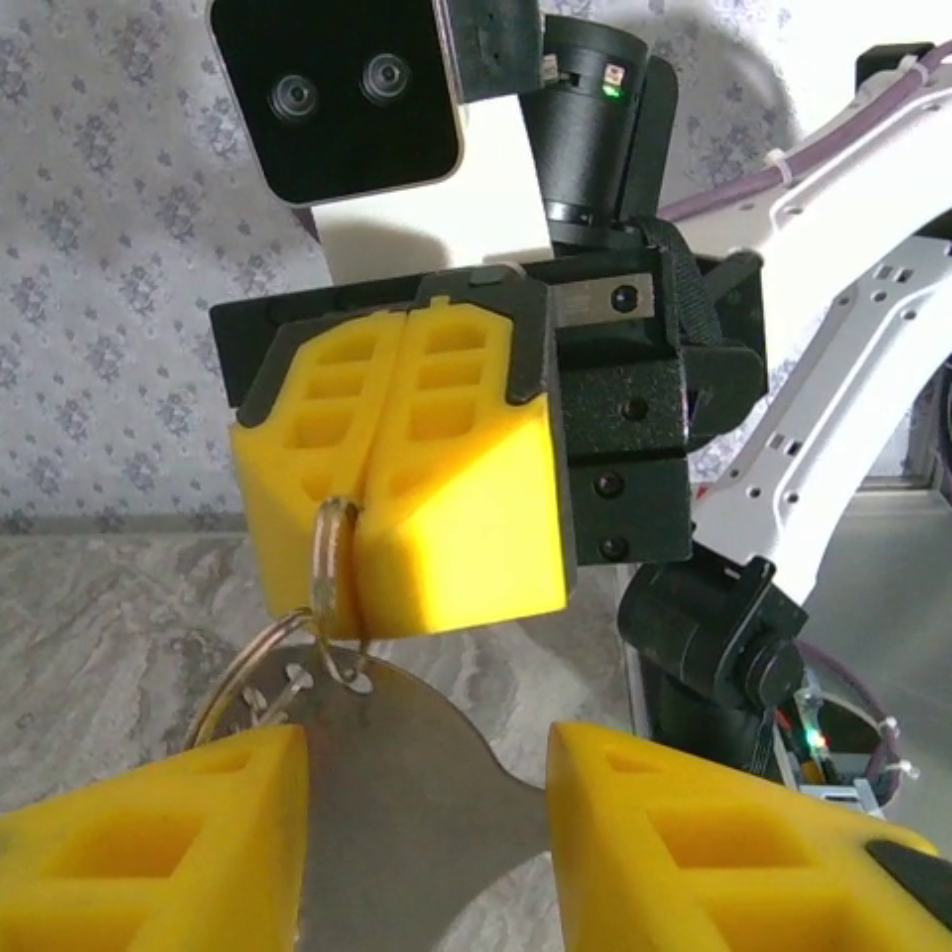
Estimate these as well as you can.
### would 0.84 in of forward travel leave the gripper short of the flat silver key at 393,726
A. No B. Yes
A.

